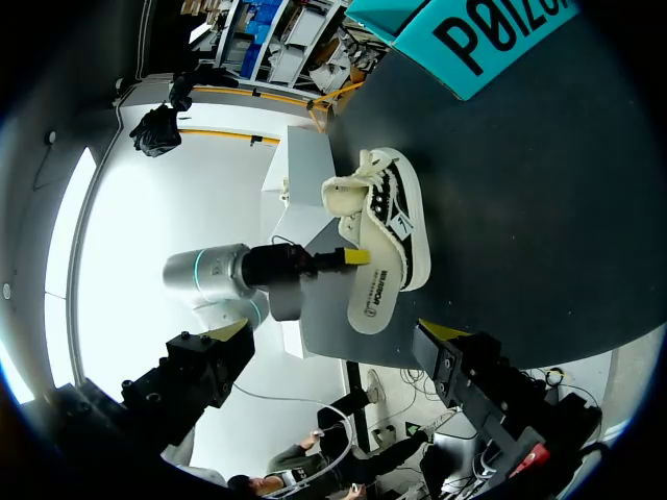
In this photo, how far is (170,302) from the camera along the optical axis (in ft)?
4.05

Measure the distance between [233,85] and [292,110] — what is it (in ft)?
2.43

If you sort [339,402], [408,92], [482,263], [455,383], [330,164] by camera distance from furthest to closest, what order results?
[339,402]
[330,164]
[408,92]
[482,263]
[455,383]

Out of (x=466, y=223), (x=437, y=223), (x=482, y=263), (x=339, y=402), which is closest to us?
(x=482, y=263)

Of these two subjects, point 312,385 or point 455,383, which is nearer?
point 455,383

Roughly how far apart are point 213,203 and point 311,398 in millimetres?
1820

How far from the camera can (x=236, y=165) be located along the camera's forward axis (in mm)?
1778

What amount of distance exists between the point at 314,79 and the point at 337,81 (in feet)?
0.94

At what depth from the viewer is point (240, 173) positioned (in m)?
1.78

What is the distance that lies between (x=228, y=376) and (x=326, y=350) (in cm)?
59.4

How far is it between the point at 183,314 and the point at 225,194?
3.393 ft

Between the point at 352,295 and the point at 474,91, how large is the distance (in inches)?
14.23

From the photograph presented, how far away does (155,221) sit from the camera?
1323mm

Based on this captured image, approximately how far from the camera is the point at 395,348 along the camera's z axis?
37.1 cm

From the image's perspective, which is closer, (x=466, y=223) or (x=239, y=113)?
(x=466, y=223)

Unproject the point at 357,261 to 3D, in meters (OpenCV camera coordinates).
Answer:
(0.031, 0.019, 0.306)

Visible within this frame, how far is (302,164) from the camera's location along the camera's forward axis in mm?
553

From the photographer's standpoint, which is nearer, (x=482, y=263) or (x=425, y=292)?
(x=482, y=263)

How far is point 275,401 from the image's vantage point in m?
1.36

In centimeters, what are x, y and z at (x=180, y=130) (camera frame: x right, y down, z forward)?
(-110.3, -83.6, 110.7)

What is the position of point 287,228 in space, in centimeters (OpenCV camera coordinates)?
(-13.8, -5.5, 60.9)

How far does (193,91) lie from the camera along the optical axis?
1367mm

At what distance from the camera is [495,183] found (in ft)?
0.72
